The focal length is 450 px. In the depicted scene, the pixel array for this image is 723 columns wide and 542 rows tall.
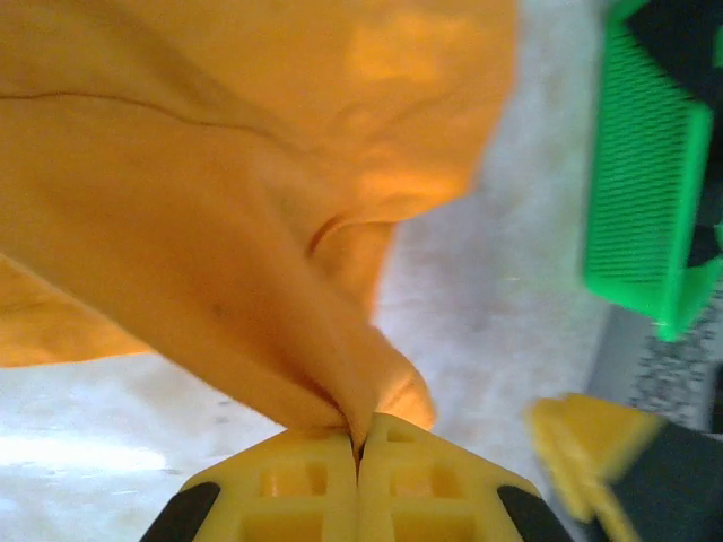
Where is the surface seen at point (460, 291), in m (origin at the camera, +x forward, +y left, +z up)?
(0.347, -0.083, -0.013)

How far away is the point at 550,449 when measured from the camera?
0.778ft

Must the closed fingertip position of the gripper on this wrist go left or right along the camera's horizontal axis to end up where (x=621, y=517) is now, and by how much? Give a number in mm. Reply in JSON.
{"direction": "right", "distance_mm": 102}

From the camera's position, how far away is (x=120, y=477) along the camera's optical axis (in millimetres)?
192

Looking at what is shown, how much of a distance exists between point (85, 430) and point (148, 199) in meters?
0.10

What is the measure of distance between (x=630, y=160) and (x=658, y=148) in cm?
2.8

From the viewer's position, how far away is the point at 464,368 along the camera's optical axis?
1.227 ft

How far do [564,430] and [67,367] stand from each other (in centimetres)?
20.7

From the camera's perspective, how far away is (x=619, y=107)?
1.406 feet

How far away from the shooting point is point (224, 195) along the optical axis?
172 mm

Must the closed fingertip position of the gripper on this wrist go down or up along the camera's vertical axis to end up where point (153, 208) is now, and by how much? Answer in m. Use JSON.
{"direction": "up", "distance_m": 0.058}

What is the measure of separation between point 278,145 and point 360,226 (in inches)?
2.61

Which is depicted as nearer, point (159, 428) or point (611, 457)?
point (611, 457)

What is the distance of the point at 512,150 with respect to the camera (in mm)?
362

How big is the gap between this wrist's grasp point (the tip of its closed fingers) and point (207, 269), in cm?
8.9

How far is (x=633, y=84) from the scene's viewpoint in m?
0.41

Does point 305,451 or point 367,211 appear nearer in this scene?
point 305,451

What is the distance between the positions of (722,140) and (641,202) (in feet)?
0.27

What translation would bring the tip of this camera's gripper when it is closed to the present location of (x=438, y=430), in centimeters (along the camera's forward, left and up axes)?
(26.9, -6.9, -9.4)

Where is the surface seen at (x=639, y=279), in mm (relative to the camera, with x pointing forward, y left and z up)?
(441, -287, -5)

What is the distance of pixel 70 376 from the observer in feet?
0.56

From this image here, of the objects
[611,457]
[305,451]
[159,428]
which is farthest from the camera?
[159,428]

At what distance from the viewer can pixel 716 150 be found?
403mm

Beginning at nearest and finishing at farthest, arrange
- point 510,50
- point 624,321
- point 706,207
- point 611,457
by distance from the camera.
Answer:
point 611,457, point 510,50, point 706,207, point 624,321

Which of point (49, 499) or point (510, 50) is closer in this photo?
point (49, 499)

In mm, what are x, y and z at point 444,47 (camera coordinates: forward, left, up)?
(253, -52, 130)

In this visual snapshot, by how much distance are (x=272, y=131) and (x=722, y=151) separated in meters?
0.43
